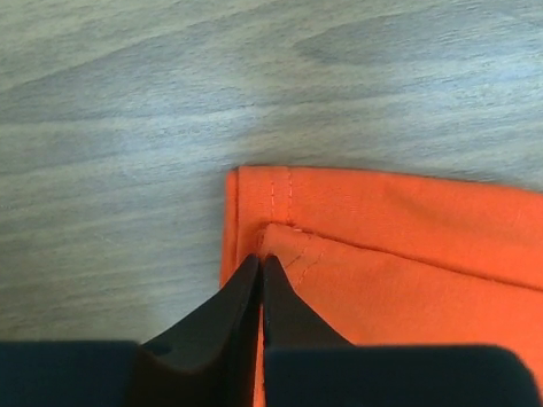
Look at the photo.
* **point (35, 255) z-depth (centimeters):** 17.3
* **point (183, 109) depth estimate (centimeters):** 15.8
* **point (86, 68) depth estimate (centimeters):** 15.6
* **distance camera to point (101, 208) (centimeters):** 16.7
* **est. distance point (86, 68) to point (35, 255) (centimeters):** 7.4
